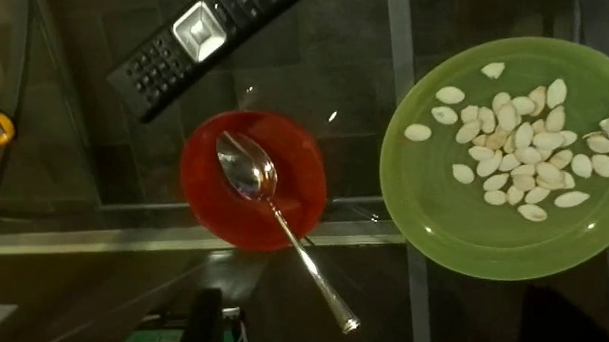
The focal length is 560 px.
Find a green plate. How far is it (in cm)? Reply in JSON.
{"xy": [433, 226], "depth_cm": 46.2}
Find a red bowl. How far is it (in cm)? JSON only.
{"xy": [201, 199], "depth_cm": 49.0}
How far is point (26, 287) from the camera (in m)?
1.397
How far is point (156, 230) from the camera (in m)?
1.474
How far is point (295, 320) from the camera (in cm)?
102.1
